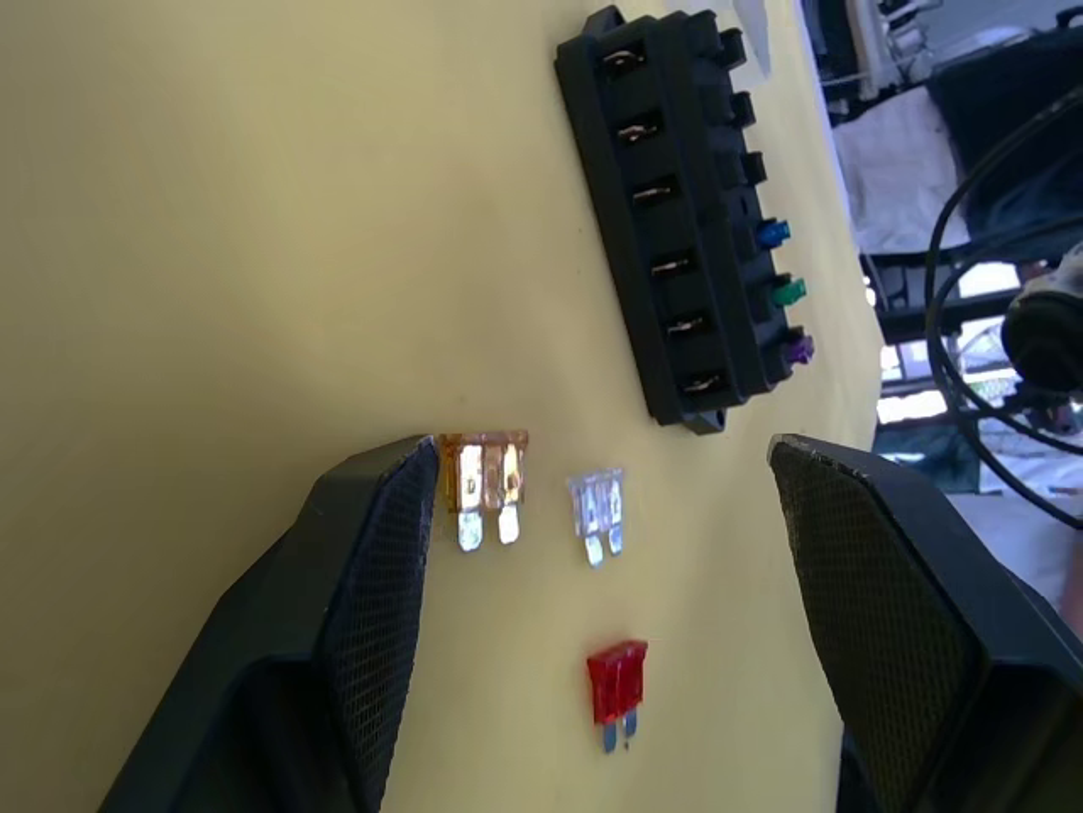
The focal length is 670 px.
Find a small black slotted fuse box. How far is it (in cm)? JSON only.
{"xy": [655, 110], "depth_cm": 15.5}
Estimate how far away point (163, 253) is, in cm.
7.3
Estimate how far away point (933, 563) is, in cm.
6.2
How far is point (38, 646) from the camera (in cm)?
6.1
